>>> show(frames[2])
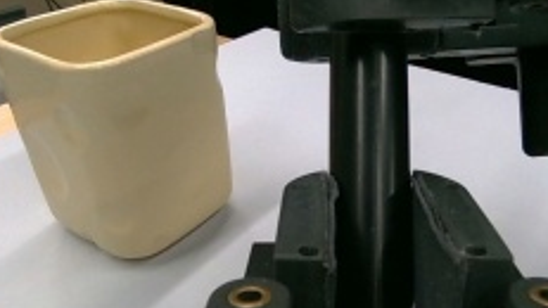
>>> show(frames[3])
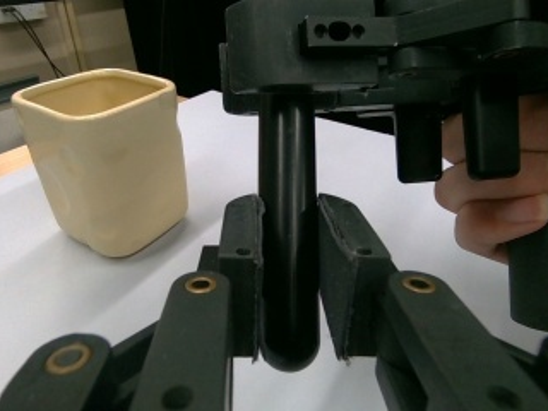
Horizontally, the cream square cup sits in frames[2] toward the left.
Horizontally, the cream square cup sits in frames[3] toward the left.
